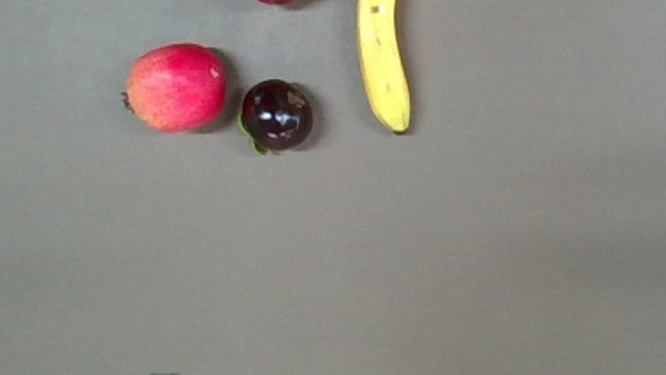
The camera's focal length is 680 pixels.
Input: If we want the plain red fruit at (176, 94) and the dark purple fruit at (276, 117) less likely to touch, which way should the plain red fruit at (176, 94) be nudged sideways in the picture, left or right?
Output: Left
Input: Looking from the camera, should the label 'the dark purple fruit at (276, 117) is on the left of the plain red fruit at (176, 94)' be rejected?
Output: Yes
